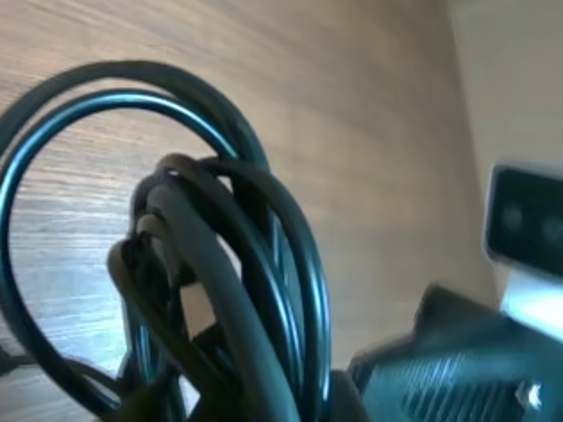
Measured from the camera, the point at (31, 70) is 28.1 centimeters away.
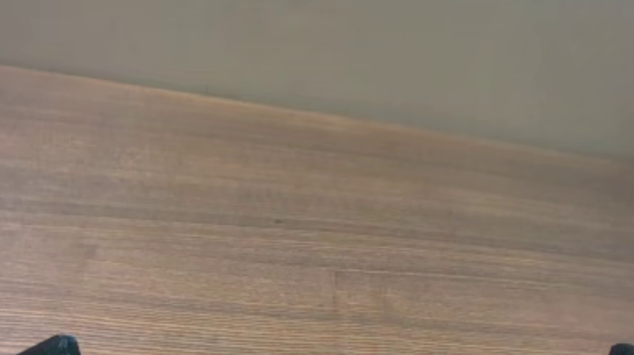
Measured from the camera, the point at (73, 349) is 9.5 centimeters away.
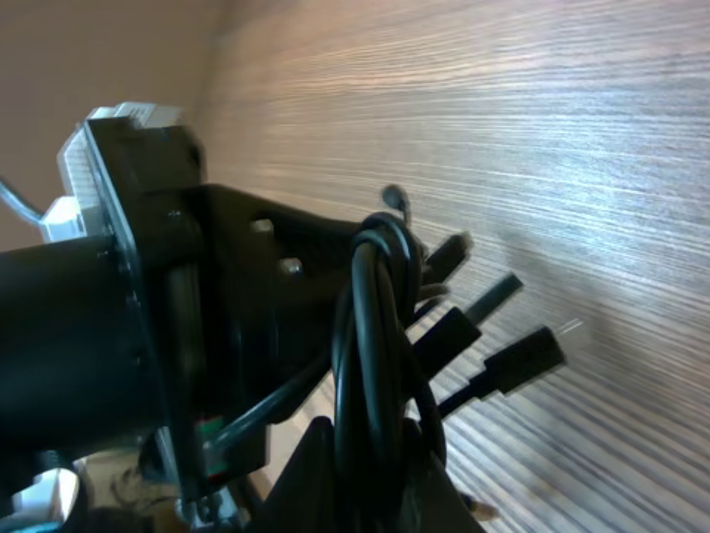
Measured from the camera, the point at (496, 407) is 23.2 centimeters away.
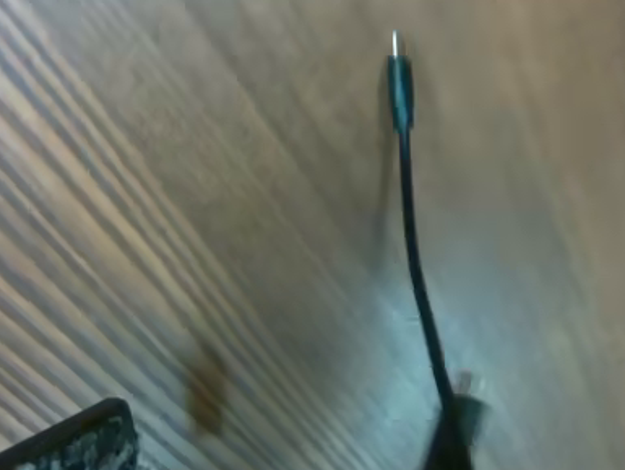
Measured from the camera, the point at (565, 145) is 20.4 centimeters away.
